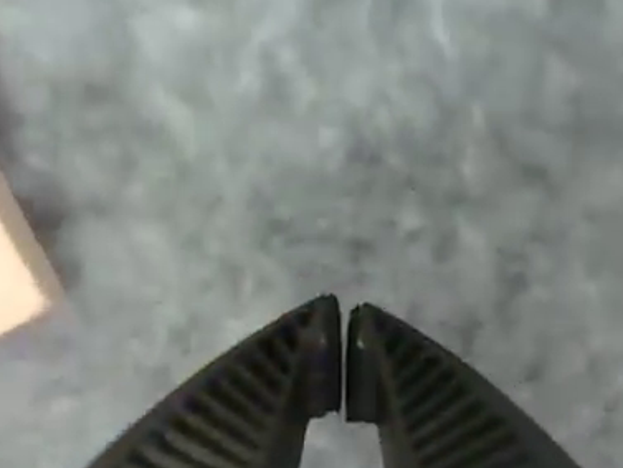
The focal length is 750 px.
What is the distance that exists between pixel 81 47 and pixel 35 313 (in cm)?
4.5

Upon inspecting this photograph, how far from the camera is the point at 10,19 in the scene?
0.128 meters

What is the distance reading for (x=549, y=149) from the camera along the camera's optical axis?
0.133 metres

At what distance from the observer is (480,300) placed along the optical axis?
0.137 meters

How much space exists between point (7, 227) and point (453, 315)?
0.077 m

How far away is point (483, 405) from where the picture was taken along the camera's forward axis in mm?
101

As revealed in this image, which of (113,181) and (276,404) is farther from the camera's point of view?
(113,181)

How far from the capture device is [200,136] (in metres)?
0.131

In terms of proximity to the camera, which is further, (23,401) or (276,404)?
(23,401)

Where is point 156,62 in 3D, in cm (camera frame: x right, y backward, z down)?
(-2.6, -12.9, -2.9)

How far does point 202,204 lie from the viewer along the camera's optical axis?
132 mm

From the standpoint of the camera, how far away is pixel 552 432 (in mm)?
141

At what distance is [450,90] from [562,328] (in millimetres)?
49

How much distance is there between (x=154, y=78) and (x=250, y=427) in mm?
62

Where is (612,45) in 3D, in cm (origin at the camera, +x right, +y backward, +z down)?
(5.4, -13.1, -3.4)

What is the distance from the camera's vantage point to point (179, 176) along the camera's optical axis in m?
0.132

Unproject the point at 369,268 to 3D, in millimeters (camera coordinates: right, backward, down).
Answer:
(10, -135, 6)

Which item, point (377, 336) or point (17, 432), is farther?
point (17, 432)

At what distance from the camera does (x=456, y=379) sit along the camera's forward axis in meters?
0.106

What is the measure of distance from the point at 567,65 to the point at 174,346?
3.39 inches
